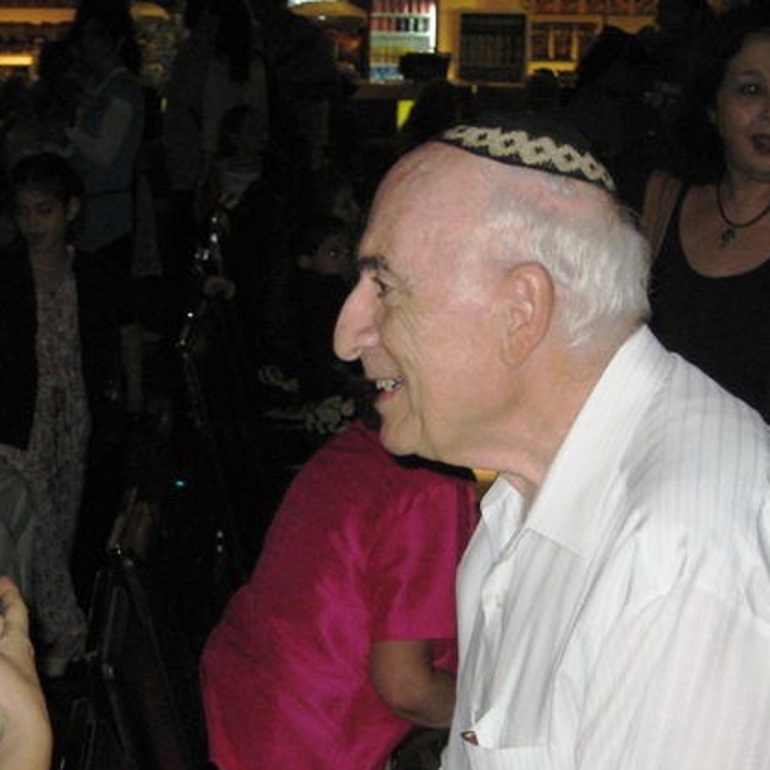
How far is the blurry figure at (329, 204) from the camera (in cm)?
556.2
